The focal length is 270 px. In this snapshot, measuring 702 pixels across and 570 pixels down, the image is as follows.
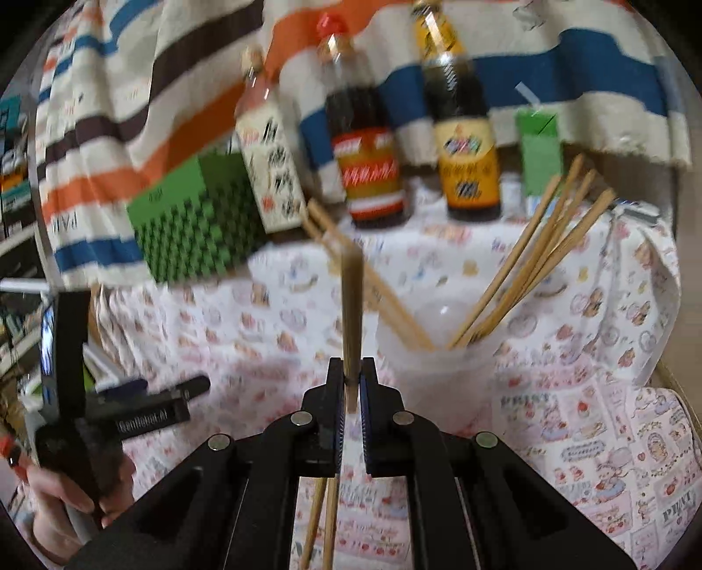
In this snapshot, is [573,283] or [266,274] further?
[266,274]

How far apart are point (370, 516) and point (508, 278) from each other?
0.741 feet

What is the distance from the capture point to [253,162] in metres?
0.261

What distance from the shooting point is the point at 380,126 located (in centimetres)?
22.6

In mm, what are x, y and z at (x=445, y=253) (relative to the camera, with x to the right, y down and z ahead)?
(87, -39, 234)

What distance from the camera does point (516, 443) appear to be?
169mm

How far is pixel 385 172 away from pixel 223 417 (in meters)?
0.324

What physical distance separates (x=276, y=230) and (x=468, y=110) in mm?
242

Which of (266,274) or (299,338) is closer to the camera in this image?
(266,274)

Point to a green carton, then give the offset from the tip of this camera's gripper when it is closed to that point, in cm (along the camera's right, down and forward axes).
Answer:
[538,149], offset (16.9, -17.0, 4.5)

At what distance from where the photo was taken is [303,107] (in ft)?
0.809

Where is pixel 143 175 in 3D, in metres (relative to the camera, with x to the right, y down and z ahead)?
(-0.350, -0.203, 0.319)

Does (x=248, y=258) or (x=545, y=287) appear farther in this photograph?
(x=248, y=258)

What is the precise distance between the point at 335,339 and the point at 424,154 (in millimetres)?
232

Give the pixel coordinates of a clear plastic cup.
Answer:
(439,373)

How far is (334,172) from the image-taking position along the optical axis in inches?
11.13

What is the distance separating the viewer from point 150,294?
0.376 metres

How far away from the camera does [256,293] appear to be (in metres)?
0.313

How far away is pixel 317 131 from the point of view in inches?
10.20
